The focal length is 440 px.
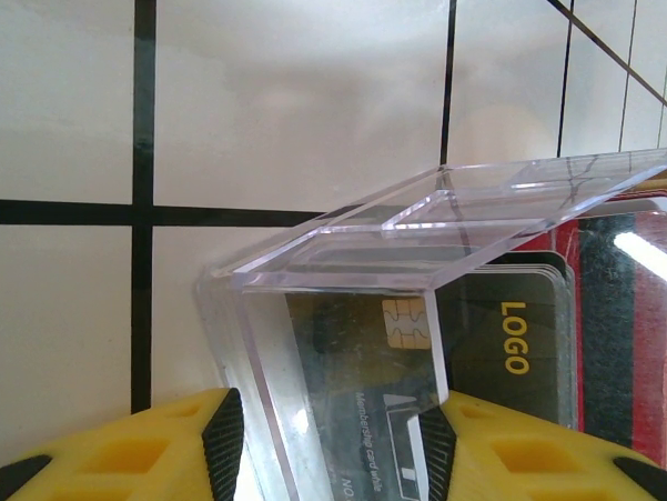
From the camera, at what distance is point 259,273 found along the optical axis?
3.83 inches

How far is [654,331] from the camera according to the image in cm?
9.7

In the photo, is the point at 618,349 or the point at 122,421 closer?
the point at 122,421

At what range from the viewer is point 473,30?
0.504 ft

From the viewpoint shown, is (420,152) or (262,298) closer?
(262,298)

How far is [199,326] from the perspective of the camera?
0.305 ft

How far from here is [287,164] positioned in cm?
10.5

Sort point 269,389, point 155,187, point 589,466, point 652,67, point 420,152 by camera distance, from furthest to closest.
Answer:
point 652,67
point 420,152
point 269,389
point 155,187
point 589,466

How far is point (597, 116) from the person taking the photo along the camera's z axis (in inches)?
9.84

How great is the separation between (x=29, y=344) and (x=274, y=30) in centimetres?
8.0

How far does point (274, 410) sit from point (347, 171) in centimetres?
6.4

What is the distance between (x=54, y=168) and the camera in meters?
0.072

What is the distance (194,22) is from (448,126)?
0.092m

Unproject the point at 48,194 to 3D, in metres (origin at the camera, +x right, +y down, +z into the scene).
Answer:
(-0.048, -0.009, 0.072)

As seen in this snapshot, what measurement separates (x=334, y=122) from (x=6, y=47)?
7.0 cm

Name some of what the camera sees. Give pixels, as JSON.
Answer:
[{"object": "clear plastic box", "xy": [347, 247]}]

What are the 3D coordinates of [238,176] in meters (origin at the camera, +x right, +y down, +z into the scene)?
(-0.021, -0.016, 0.096)

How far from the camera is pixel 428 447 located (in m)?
0.085
